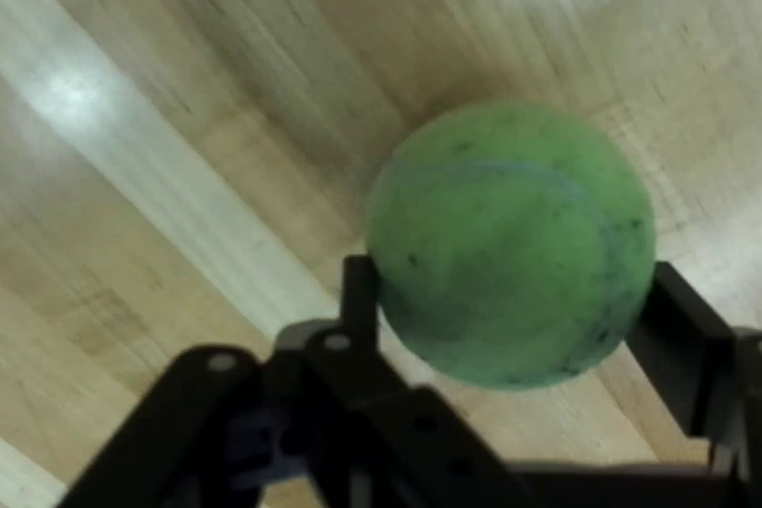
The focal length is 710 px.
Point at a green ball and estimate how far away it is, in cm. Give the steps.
Position in the image: (509, 240)
Endpoints: (367, 245), (654, 245)
Size in the image = 654 − 367 = 287 px
Real size ≈ 6.1 cm
Depth = focal length × real size / size in the image = 710 × 6.1 / 287 = 15.1 cm
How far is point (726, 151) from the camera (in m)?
0.205
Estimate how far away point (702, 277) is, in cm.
22.5
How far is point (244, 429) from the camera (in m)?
0.108
